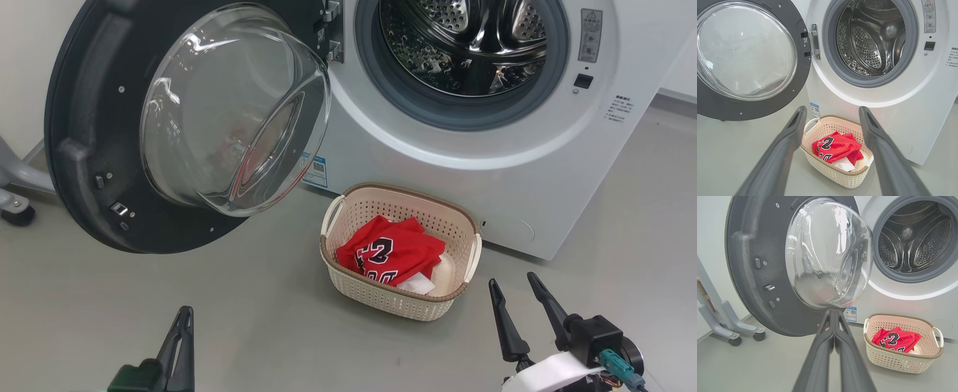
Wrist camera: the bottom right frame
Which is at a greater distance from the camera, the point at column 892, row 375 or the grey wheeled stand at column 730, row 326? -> My answer is the grey wheeled stand at column 730, row 326.
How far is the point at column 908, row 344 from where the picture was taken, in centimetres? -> Depth: 48 cm.
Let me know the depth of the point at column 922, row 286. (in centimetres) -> Depth: 55 cm.
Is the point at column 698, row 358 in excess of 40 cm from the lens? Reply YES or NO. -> YES
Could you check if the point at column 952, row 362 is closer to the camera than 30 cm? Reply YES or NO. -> NO
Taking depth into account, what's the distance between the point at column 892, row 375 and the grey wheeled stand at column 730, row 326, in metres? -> It's about 0.80 m.
